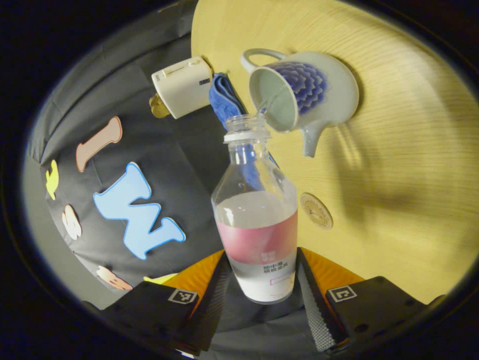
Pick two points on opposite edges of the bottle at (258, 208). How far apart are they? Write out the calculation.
Physical size ≈ 5.7 cm
Endpoints: (215, 218), (296, 201)
Size in pixels = √((296 − 215)² + (218 − 201)²) = 83 px
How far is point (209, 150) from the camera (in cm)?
57.0
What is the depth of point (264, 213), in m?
0.094
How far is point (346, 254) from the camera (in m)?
0.303
